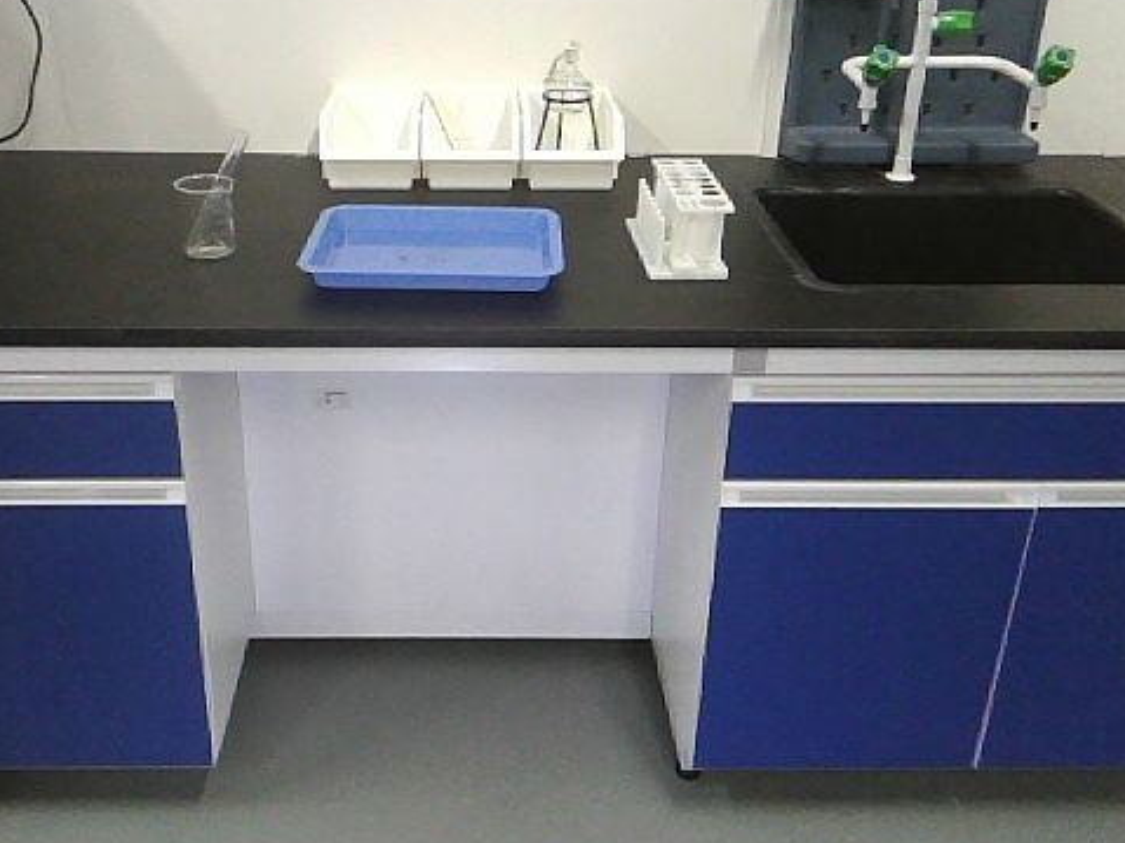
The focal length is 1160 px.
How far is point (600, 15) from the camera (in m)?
1.884
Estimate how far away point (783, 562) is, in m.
1.477
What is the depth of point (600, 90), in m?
1.920
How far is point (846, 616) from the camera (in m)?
1.525
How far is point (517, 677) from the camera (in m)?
1.947
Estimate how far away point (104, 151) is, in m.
1.993
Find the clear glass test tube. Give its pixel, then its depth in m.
(238, 135), 1.969 m
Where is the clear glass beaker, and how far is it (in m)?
(207, 210), 1.497 m
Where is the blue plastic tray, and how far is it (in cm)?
(407, 240), 162.4 cm
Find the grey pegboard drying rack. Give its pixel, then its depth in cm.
(844, 95), 189.8 cm
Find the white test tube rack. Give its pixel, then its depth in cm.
(677, 228), 147.3 cm
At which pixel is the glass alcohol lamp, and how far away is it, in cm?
(567, 90), 187.1 cm
